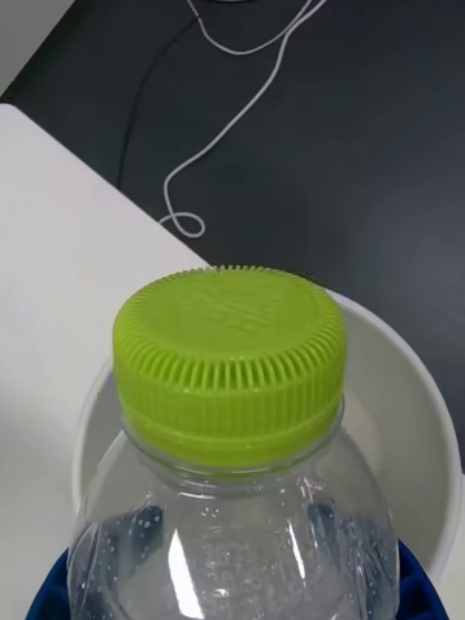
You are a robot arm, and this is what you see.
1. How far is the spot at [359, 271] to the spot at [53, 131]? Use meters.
1.041
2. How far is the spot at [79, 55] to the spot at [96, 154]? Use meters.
0.378
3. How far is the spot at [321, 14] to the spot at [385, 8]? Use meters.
0.175
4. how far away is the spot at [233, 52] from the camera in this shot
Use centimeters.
155.5
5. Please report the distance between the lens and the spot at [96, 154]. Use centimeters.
156.7
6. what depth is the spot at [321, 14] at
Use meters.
1.520
